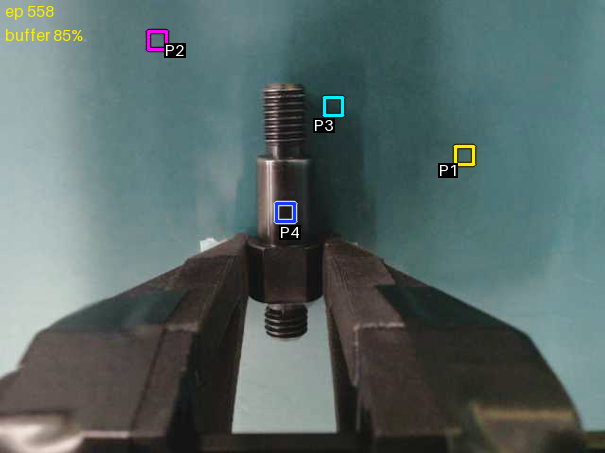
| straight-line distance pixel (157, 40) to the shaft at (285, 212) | 51 mm |
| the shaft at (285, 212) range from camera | 154 mm |
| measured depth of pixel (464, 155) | 156 mm |
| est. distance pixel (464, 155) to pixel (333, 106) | 36 mm |
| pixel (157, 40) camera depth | 143 mm |
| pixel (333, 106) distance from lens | 150 mm |
